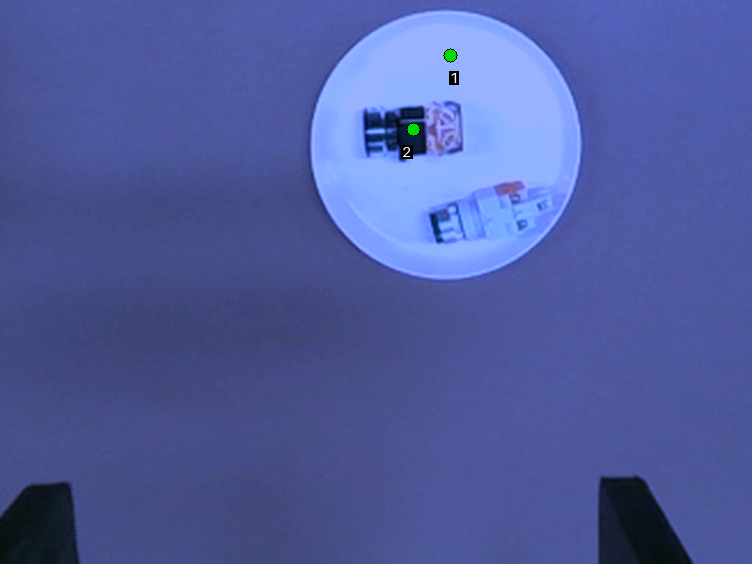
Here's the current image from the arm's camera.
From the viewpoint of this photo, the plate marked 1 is 24 in away.
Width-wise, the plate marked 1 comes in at 7 in.
